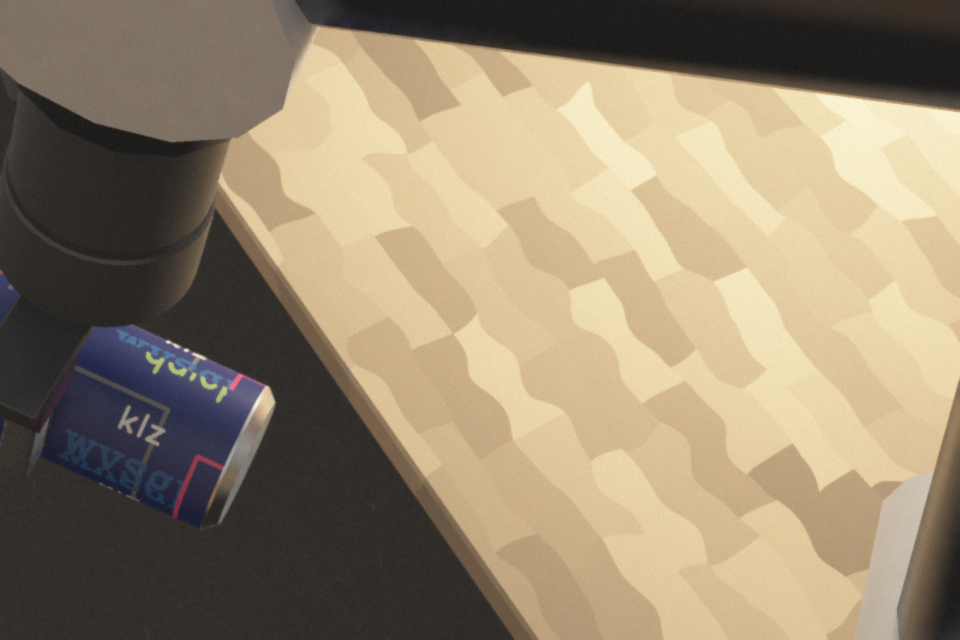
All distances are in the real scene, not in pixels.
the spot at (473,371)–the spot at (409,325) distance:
3.9 centimeters
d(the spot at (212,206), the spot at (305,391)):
115.9 centimeters
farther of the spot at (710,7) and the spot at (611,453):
the spot at (611,453)
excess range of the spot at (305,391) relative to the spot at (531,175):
78.1 centimeters
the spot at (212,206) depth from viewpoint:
57.3 centimeters
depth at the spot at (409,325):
89.8 centimeters
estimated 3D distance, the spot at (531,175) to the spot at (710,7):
56.7 centimeters
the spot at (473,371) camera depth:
88.5 centimeters
